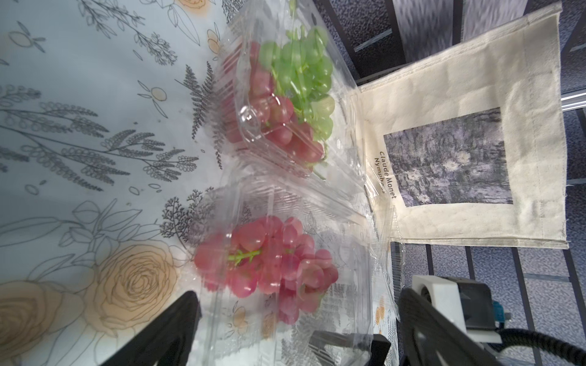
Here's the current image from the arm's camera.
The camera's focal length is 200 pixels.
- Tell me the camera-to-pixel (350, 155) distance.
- 15.8 inches
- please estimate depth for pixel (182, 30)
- 5.7 inches
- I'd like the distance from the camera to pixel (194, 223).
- 5.4 inches
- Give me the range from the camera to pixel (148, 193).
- 4.6 inches
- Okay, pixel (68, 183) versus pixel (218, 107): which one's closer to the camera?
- pixel (68, 183)
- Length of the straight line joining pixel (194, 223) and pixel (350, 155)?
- 12.8 inches
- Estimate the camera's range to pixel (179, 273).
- 5.0 inches
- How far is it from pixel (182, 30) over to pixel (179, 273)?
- 6.1 inches
